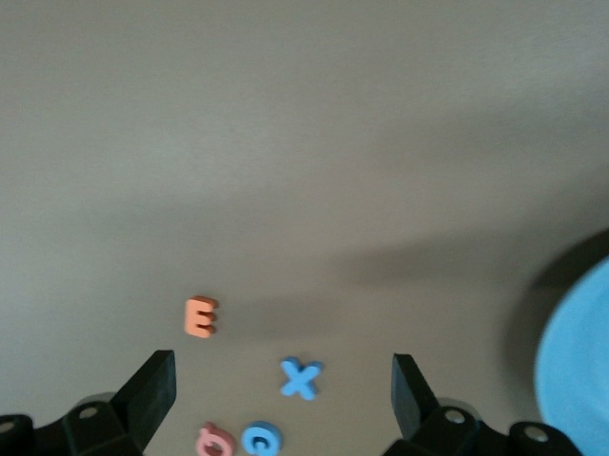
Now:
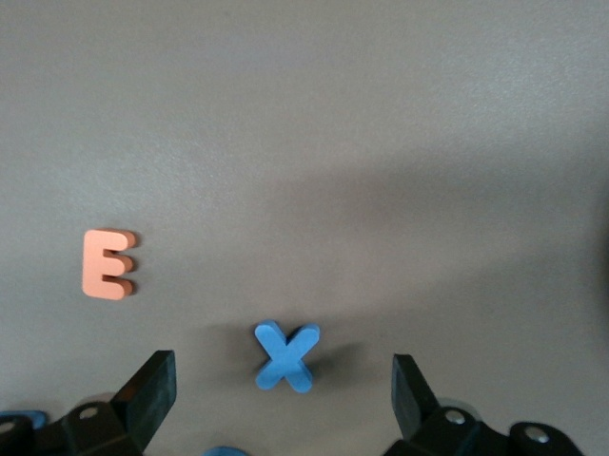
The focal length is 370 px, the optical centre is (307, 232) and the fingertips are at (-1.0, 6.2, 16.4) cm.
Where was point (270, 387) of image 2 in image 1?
[289, 394]
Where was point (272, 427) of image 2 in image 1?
[290, 415]
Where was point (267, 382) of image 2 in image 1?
[287, 392]
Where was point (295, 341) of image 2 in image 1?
[305, 372]
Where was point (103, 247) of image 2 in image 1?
[196, 309]
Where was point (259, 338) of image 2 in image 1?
[282, 368]
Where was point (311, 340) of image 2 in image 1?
[315, 372]
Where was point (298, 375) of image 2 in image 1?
[306, 390]
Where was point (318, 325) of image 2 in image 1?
[321, 363]
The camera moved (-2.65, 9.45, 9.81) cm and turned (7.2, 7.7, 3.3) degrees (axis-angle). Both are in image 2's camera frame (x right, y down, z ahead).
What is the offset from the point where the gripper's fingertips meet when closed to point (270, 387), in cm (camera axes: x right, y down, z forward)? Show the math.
Same point in image 1: (289, 394)
Lens distortion: small
With the camera's turn undone = (289, 394) rotated by (-7.2, -7.7, -3.3) degrees = (247, 458)
Disparity in y = 458 - 387 = 71 px
Pixels from centre = 458 - 232 = 226 px
Depth = (focal length * move down - pixels from centre * move ahead) / disparity = (370 * 9.45 - 226 * 9.81) / 71 = (3496.5 - 2217.06) / 71 = 1279.44 / 71 = 18.0 cm
Right of the camera = (x - centre x) * depth / focal length = (270 - 307) * 18.0 / 370 = -1.8 cm
Down from the camera = (y - centre y) * depth / focal length = (387 - 232) * 18.0 / 370 = 7.5 cm
Offset = (right, down, depth) - fingertips = (-1.8, 7.5, 18.0) - (-1.0, 6.2, 16.4) = (-0.8, 1.3, 1.6) cm
Would the fingertips close on that exact spot? maybe
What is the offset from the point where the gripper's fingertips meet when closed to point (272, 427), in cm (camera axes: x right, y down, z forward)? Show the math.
Same point in image 1: (290, 415)
Lens distortion: small
With the camera's turn undone = (290, 415) rotated by (-7.2, -7.7, -3.3) degrees = (249, 483)
Disparity in y = 483 - 427 = 56 px
Pixels from centre = 483 - 232 = 251 px
Depth = (focal length * move down - pixels from centre * move ahead) / disparity = (370 * 9.45 - 251 * 9.81) / 56 = (3496.5 - 2462.31) / 56 = 1034.19 / 56 = 18.5 cm
Right of the camera = (x - centre x) * depth / focal length = (272 - 307) * 18.5 / 370 = -1.8 cm
Down from the camera = (y - centre y) * depth / focal length = (427 - 232) * 18.5 / 370 = 9.8 cm
Offset = (right, down, depth) - fingertips = (-1.8, 9.8, 18.5) - (-1.0, 6.2, 16.4) = (-0.8, 3.6, 2.1) cm
Would the fingertips close on that exact spot? no
